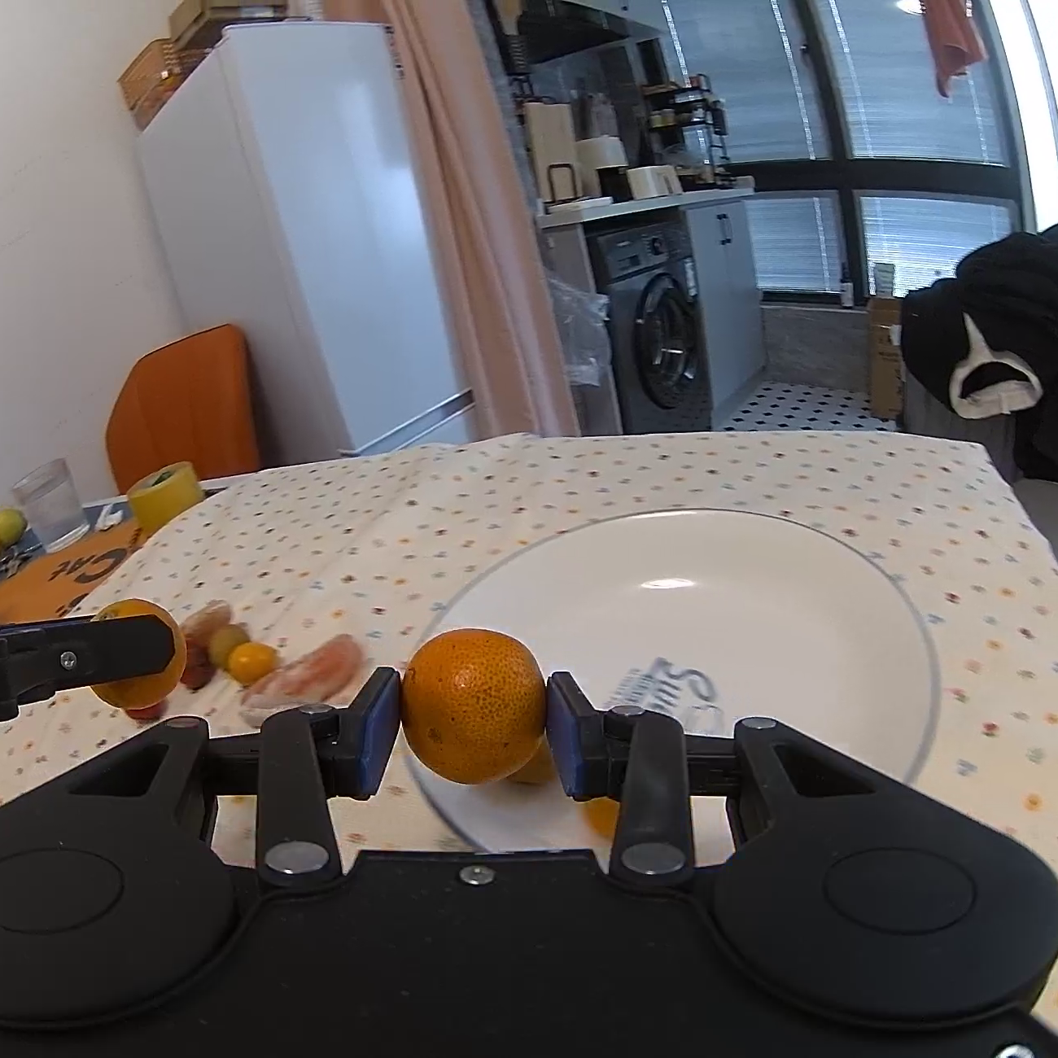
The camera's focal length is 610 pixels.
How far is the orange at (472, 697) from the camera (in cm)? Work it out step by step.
True size ~ 3.6 cm
Endpoints: (472, 629), (472, 783)
Size in the image = 783 - 629 = 154 px
Depth = focal length * true size / size in the image = 610 * 3.6 / 154 = 14.3 cm
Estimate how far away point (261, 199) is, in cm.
88.3
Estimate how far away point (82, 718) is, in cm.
31.8
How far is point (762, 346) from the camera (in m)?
2.397
